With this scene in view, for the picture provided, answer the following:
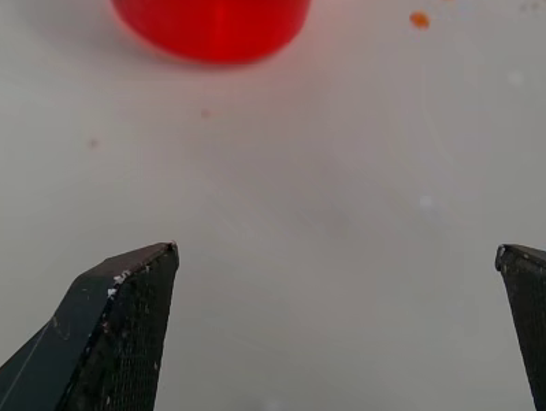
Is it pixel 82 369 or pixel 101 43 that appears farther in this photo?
pixel 101 43

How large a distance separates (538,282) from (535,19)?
25.1 cm

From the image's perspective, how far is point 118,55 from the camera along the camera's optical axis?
213 mm

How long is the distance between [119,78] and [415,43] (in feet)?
0.45

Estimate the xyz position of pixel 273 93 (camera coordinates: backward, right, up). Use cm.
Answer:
(-21.6, 0.0, 4.4)

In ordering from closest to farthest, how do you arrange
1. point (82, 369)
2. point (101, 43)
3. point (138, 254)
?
1. point (82, 369)
2. point (138, 254)
3. point (101, 43)

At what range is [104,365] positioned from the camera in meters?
0.07

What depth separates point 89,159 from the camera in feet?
0.59

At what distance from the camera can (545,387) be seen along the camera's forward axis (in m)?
0.08

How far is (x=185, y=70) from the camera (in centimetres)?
21.5

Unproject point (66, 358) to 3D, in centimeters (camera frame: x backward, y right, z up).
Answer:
(-6.3, -2.4, -1.8)

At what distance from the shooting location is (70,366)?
62mm

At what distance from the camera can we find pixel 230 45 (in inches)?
7.85

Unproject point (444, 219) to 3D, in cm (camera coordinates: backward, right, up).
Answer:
(-18.9, 6.0, -0.5)

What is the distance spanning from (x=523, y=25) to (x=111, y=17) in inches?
8.17

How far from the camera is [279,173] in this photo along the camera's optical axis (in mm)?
192

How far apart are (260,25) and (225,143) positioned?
0.04 meters

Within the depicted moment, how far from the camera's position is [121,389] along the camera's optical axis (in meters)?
0.07

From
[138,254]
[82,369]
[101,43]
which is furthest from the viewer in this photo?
[101,43]

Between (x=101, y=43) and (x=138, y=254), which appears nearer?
(x=138, y=254)

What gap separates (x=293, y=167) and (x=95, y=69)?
8.4 cm

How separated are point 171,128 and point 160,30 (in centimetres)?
3.5

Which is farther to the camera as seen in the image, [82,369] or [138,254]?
[138,254]
